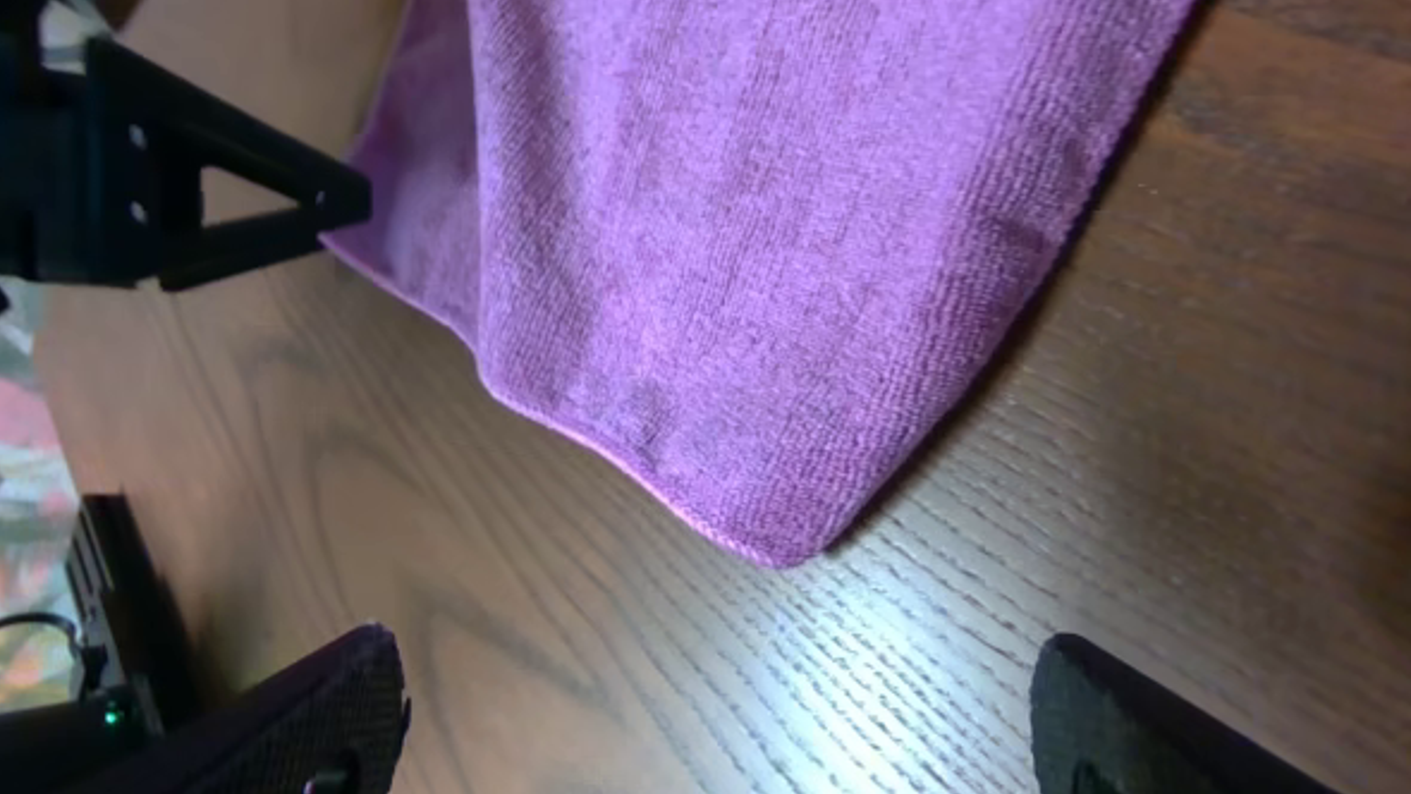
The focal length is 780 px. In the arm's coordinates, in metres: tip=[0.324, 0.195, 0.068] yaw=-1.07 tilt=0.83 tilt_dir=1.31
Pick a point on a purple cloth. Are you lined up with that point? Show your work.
Purple cloth: pixel (730, 185)
Where the gripper would land if lowered straight down: (957, 614)
Offset right in the image ≈ -0.056 m
Offset up in the image ≈ 0.102 m
Image right, in the arm's axes = (cos(yaw), sin(yaw)) = (cos(-1.07), sin(-1.07)) = (0.480, -0.877)
Image up, in the arm's axes = (-sin(yaw), cos(yaw)) = (0.877, 0.480)
Move = offset right × image right + offset up × image up = -0.056 × (0.480, -0.877) + 0.102 × (0.877, 0.480) = (0.063, 0.098) m
Goal = tip + move = (0.324, 0.195) + (0.063, 0.098) = (0.387, 0.293) m
Length of the move = √(0.063² + 0.098²) = 0.117 m
Lined up (within 0.02 m)? 0.117 ≥ 0.02, so no
